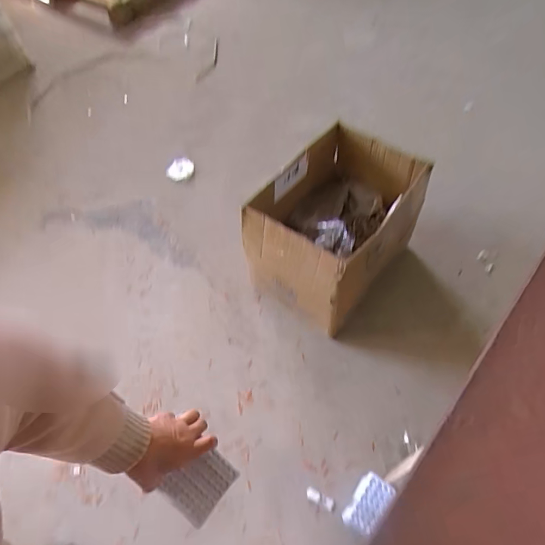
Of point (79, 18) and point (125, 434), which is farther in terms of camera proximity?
point (79, 18)

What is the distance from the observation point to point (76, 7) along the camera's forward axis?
6.807 ft

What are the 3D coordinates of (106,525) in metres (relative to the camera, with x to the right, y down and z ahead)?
(-0.346, 0.528, 0.890)

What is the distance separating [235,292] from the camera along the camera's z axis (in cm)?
113.7

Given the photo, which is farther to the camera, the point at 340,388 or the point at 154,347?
the point at 154,347

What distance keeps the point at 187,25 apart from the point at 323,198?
1237mm

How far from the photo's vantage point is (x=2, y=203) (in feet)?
4.96

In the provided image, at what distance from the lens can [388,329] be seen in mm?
1154

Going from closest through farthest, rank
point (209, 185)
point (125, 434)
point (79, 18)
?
point (125, 434) → point (209, 185) → point (79, 18)

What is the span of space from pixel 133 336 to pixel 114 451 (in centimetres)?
70.6

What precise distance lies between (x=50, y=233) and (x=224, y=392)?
82.8 cm

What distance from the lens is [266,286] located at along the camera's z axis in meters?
1.08

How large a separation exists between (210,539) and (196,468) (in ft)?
1.24

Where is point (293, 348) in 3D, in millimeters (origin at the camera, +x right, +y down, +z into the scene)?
(52, 189, 1050)

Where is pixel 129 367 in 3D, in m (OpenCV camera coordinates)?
(-0.368, 0.246, 1.098)

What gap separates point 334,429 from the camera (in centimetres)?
96.0

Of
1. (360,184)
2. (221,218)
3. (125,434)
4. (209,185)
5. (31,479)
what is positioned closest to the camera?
(125,434)

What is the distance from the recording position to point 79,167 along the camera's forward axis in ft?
4.91

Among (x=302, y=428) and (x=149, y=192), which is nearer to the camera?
(x=302, y=428)

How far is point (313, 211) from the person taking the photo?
1.13 metres

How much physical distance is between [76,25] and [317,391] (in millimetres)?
2126

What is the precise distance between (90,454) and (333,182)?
83.8cm

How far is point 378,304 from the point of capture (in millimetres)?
1146
